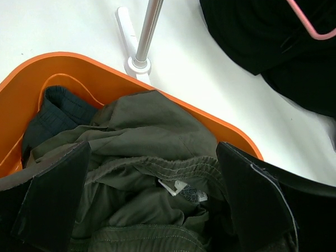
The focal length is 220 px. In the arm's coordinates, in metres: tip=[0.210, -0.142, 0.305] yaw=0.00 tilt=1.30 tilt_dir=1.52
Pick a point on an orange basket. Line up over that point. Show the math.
Orange basket: at (11, 100)
Going straight down, the gripper lands at: (132, 184)
Offset right in the image ~ -0.176 m
Offset up in the image ~ 0.102 m
Image right, in the arm's axes = (cos(yaw), sin(yaw)) = (cos(0.00), sin(0.00)) = (1.000, 0.000)
Image up, in the arm's axes = (-sin(yaw), cos(yaw)) = (0.000, 1.000)
Move = offset right * image right + offset up * image up = -0.176 * (1.000, 0.000) + 0.102 * (0.000, 1.000) = (-0.176, 0.102) m
Goal = tip + move = (0.210, -0.142) + (-0.176, 0.102) = (0.034, -0.040) m
Distance to move = sqrt((-0.176)**2 + 0.102**2) = 0.203 m
Lined up already (within 0.02 m)? 0.203 >= 0.02, so no
